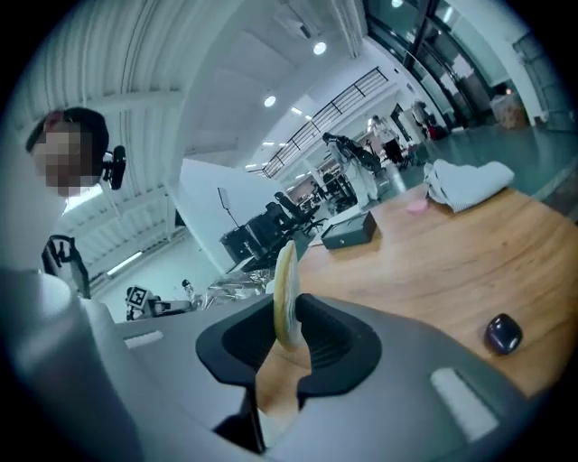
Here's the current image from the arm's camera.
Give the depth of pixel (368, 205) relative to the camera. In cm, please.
222.4 cm
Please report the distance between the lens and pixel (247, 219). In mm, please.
3287 mm
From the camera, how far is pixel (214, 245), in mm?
2043 mm
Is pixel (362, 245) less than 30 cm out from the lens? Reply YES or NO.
NO
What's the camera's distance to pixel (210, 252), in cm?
192.8 cm
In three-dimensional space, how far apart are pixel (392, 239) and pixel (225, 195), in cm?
252.0 cm
